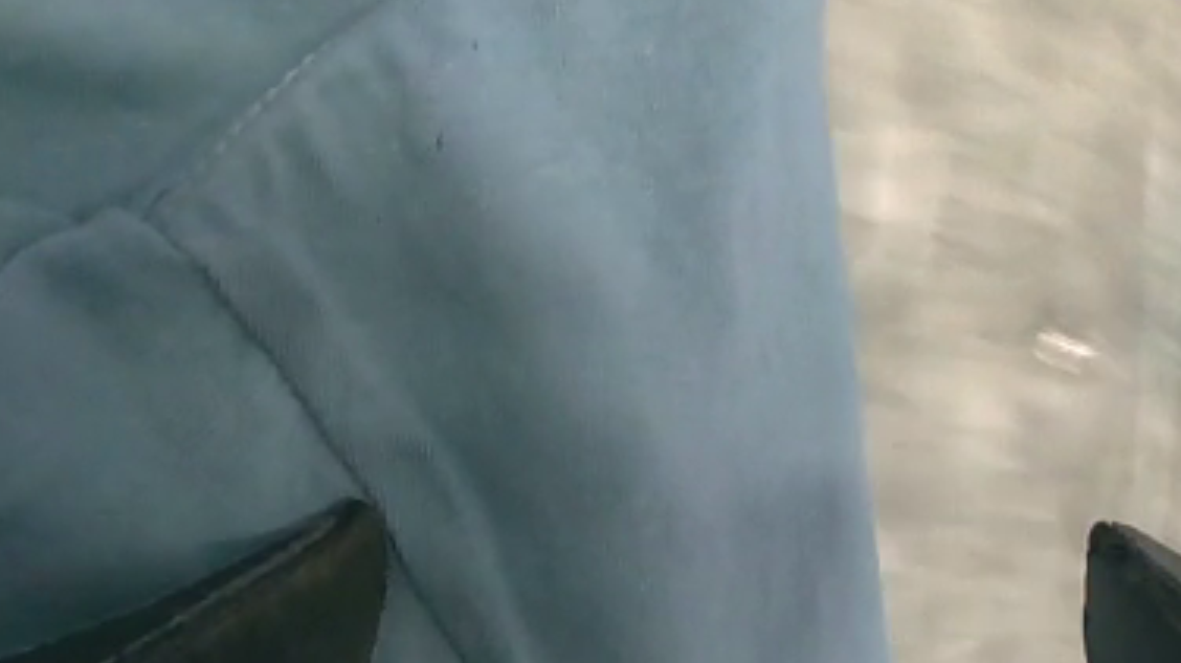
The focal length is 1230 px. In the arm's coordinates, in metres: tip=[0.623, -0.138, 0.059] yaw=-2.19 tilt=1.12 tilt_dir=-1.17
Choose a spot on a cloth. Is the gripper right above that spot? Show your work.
Cloth: at (299, 120)
Spot straight below the gripper: (561, 521)
Offset right in the picture ≈ -0.038 m
Offset up in the picture ≈ 0.049 m
Picture right, in the arm's axes = (cos(yaw), sin(yaw)) = (cos(-2.19), sin(-2.19)) = (-0.580, -0.814)
Picture up, in the arm's axes = (-sin(yaw), cos(yaw)) = (0.814, -0.580)
Move = offset right · picture right + offset up · picture up = -0.038 · (-0.580, -0.814) + 0.049 · (0.814, -0.580) = (0.062, 0.003) m
Target = tip + move = (0.623, -0.138) + (0.062, 0.003) = (0.685, -0.135) m
Length of the move = √(0.062² + 0.003²) = 0.062 m
Lined up (within 0.02 m)? 0.062 ≥ 0.02, so no
